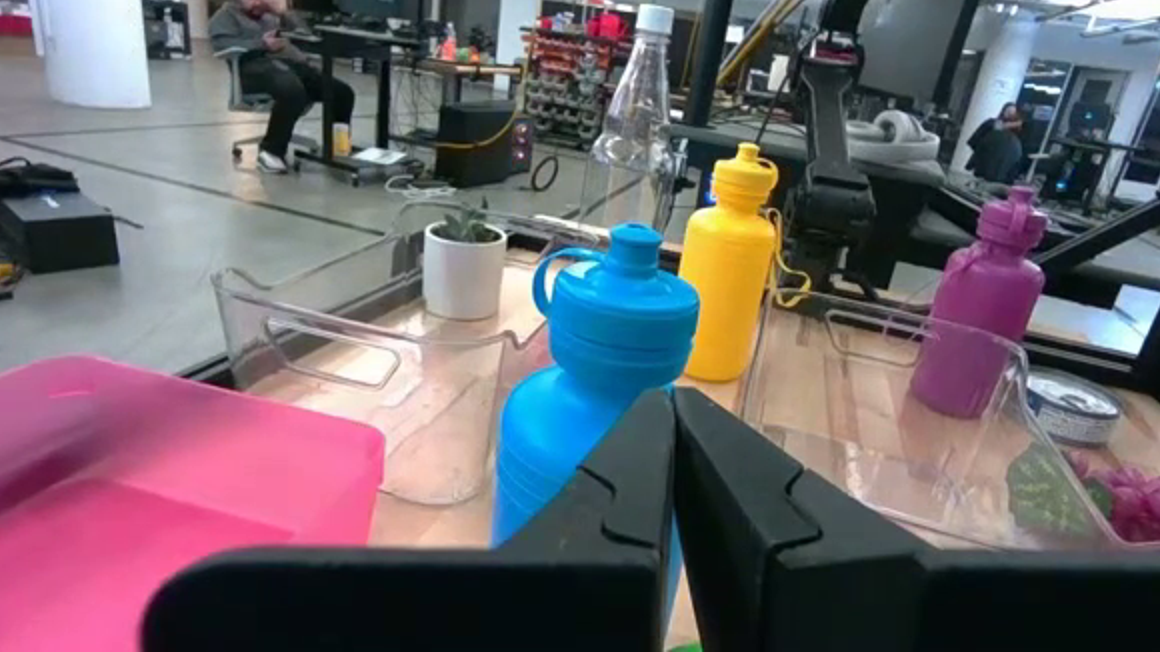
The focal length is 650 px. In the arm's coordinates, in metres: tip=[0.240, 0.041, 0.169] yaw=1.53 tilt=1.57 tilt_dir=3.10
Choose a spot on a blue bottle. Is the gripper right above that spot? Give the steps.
Blue bottle: at (605, 383)
Where the gripper would land: below the picture
Error right in the picture ≈ -0.008 m
Error up in the picture ≈ 0.074 m
Picture right, in the arm's axes = (cos(yaw), sin(yaw)) = (cos(1.53), sin(1.53)) = (0.041, 0.999)
Picture up, in the arm's axes = (-sin(yaw), cos(yaw)) = (-0.999, 0.041)
Move = error right × picture right + error up × picture up = -0.008 × (0.041, 0.999) + 0.074 × (-0.999, 0.041) = (-0.074, -0.005) m
New position = tip + move = (0.240, 0.041) + (-0.074, -0.005) = (0.166, 0.036) m
Distance to move = √((-0.074)² + (-0.005)²) = 0.074 m
Lined up (within 0.02 m)? 0.074 ≥ 0.02, so no
